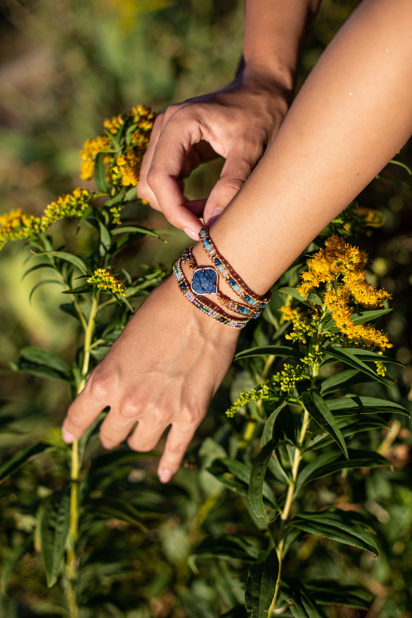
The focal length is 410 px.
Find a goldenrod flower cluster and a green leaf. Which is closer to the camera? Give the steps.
Goldenrod flower cluster: pixel (344, 288), depth ≈ 26.7 cm
Green leaf: pixel (54, 533), depth ≈ 34.3 cm
Comparison: 26.7 < 34.3
Answer: goldenrod flower cluster
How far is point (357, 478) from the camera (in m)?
0.46
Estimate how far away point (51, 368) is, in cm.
37.8
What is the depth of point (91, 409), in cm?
32.7
